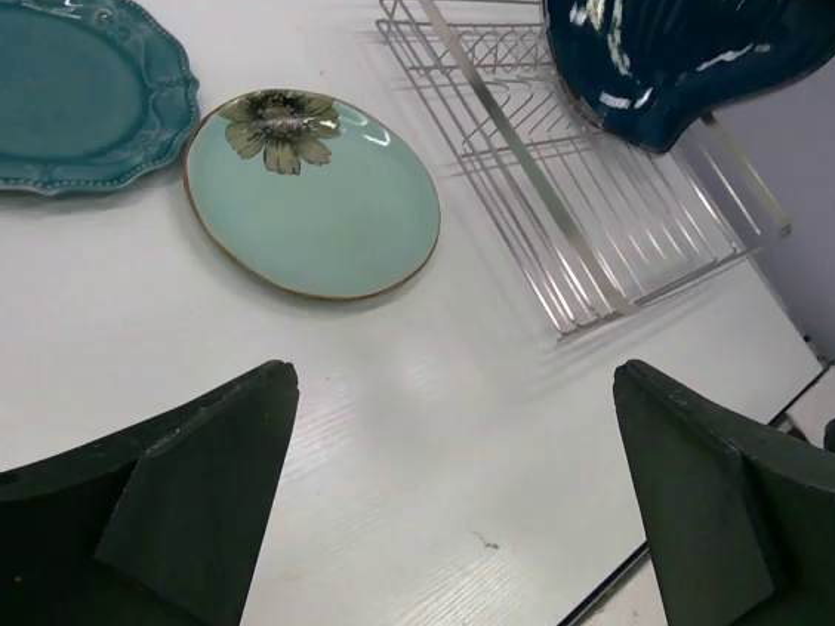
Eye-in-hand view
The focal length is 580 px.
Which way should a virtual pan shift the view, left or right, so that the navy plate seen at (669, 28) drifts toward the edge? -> left
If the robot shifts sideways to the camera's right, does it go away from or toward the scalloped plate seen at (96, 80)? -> away from
